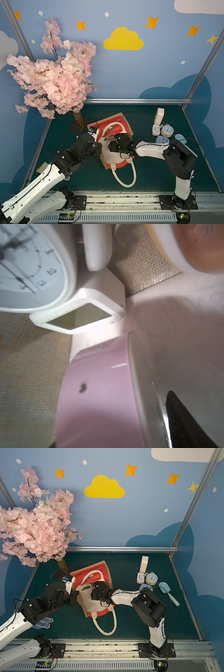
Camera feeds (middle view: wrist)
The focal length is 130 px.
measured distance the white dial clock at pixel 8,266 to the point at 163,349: 11.5 cm.
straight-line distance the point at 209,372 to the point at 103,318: 9.8 cm.
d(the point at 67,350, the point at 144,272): 13.4 cm.
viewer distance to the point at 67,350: 18.0 cm.
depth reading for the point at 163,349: 10.7 cm.
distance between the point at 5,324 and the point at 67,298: 7.9 cm.
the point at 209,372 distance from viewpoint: 8.6 cm.
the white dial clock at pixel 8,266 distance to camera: 7.3 cm.
